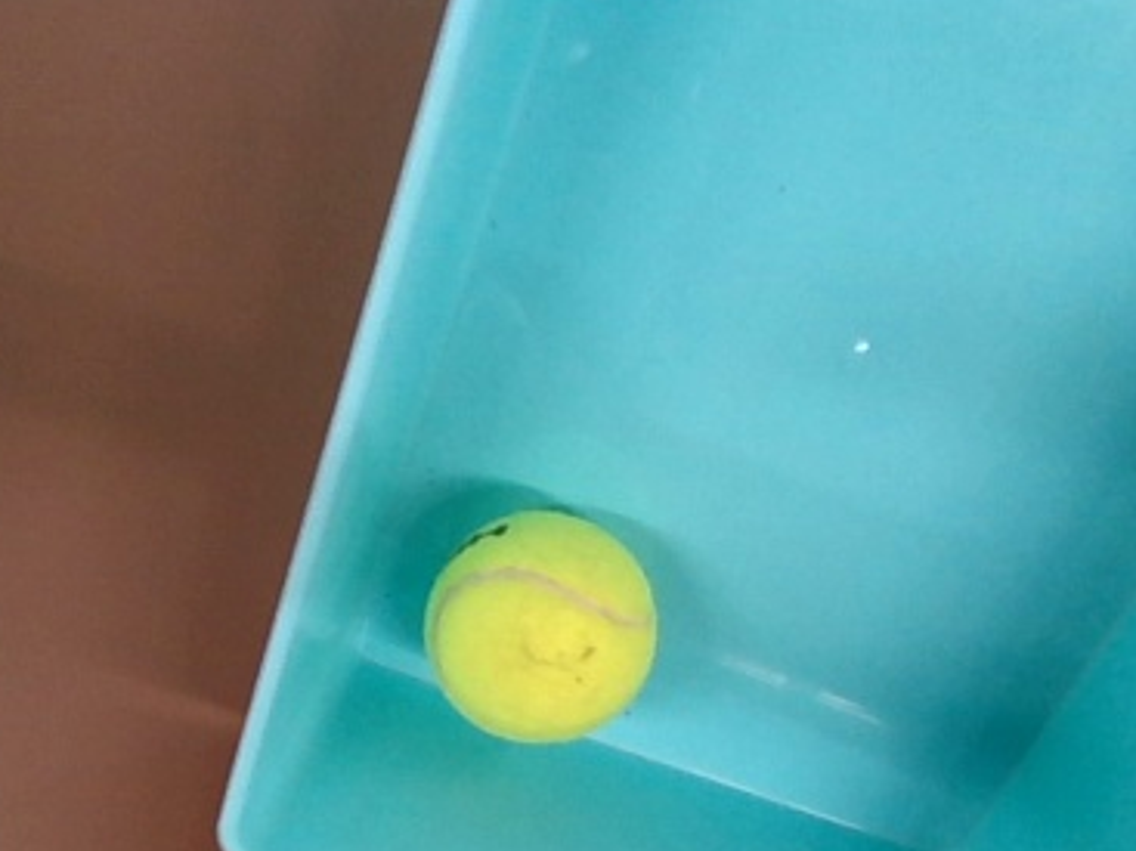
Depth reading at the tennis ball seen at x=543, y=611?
0.308 metres
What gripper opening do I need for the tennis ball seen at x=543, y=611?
0.061 metres
